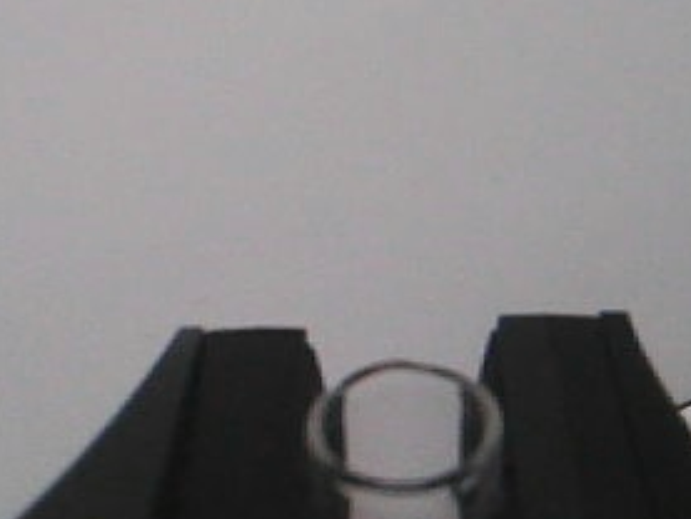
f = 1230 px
1. Estimate how far from the lens pixel 467,121 is. Measure in inches.
29.6
2. Estimate how far from the lens pixel 258,6 is. Measure in inches.
27.1
3. Estimate how far from the lens pixel 619,33 is. Measure in inches.
30.7
4. Estimate how far from the lens pixel 402,492 is. Measure in inches.
3.8
5. Estimate how far from the lens pixel 604,43 is. Measure in inches.
30.6
6. Estimate how far from the lens pixel 487,183 is. Measure in inches.
30.2
7. Let me check the distance from pixel 532,452 to pixel 467,121. Measure in inches.
26.0
